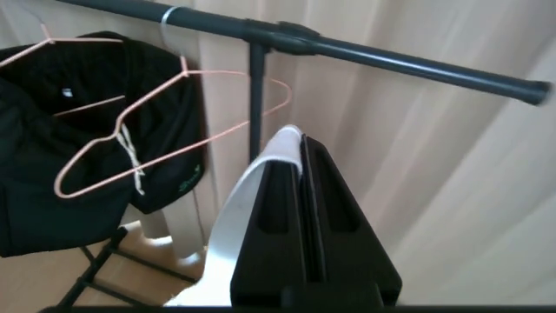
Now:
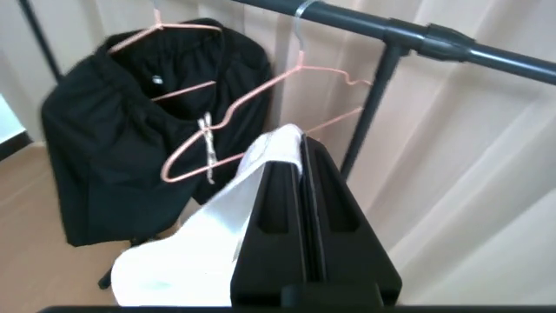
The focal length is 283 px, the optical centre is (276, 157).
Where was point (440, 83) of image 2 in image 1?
[352, 76]
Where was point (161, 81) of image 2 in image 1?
[71, 94]
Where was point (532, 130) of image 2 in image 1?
[435, 113]
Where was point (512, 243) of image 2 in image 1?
[445, 222]
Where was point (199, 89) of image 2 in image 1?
[110, 103]
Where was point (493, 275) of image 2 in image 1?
[436, 254]
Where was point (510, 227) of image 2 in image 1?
[439, 207]
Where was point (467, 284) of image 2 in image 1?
[417, 266]
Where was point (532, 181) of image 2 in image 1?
[446, 161]
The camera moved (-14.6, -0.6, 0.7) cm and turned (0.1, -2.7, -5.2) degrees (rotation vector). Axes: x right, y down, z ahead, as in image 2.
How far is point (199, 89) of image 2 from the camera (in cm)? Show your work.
Match in image 1: (110, 103)
Lens distortion: small
Without the rotation = (110, 103) rotated by (-0.1, 2.7, 5.2) degrees = (133, 91)
Disparity in x = 133 - 199 = -66 px
Pixels from centre = 133 - 276 = -143 px
Depth = (focal length * move right - pixels from centre * move ahead) / disparity = (283 * (-14.6) - (-143) * 0.7) / (-66) = (-4131.8 - (-100.1)) / (-66) = -4031.7 / (-66) = 61.1 cm
